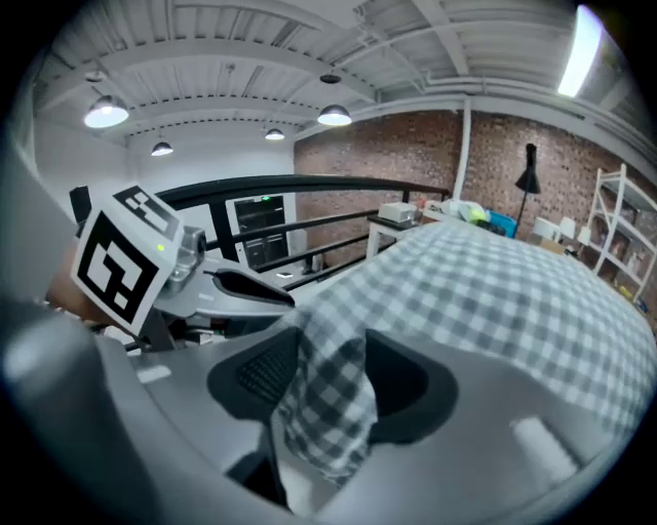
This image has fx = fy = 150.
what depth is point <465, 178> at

~181.4 cm

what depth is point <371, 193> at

~337.0 cm

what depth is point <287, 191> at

~61.9 cm

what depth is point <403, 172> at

~262.0 cm

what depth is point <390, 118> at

~238.7 cm

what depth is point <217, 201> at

~46.0 cm

